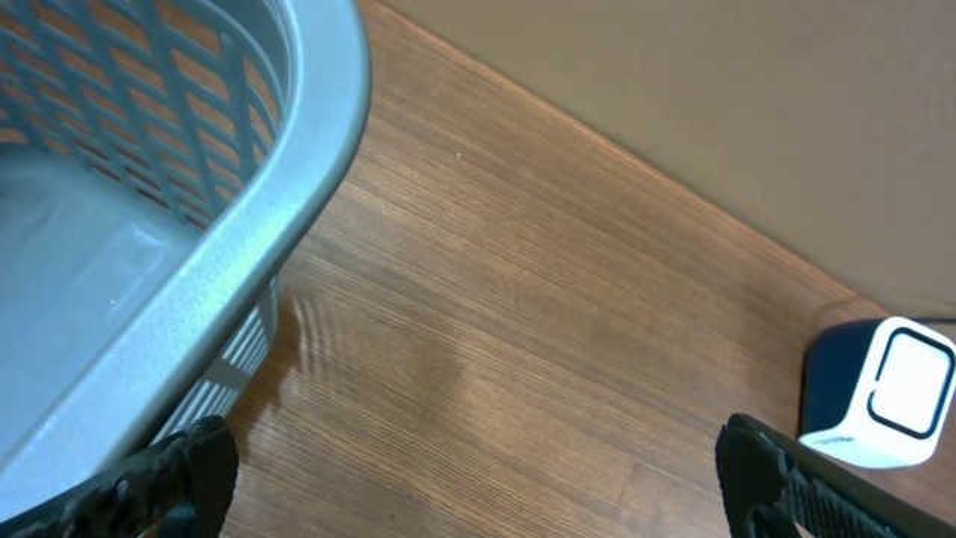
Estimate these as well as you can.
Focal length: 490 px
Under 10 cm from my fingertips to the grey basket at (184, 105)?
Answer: nope
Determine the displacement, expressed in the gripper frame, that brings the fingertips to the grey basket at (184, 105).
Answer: 12.9 cm left, 4.5 cm up, 14.9 cm forward
